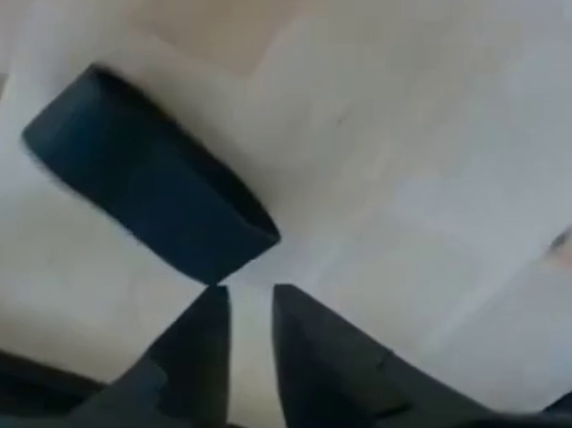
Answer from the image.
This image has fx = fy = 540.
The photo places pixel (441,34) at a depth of 11.2 cm.
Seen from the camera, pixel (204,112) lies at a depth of 11.5 cm.
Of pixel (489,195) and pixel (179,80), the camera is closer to pixel (179,80).
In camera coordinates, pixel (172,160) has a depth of 10.5 cm.
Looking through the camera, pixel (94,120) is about 9.8 cm away.
